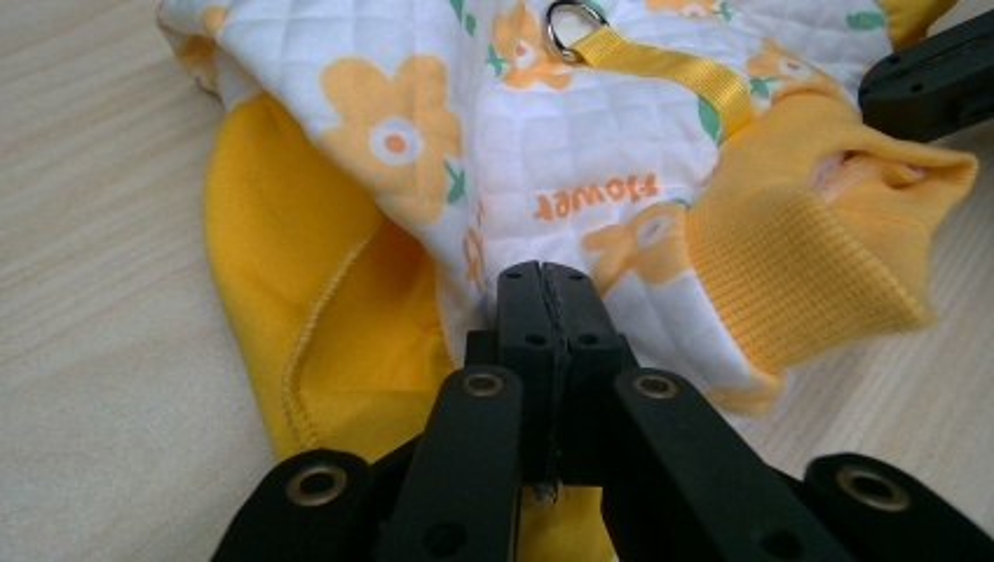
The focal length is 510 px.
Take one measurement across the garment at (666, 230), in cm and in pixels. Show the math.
True span: about 13.7 cm
Endpoints: (207, 230), (931, 230)
Span in pixels = 931 - 207 = 724 px
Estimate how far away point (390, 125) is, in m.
0.078
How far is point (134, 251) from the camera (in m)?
0.108
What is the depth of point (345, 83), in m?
0.078
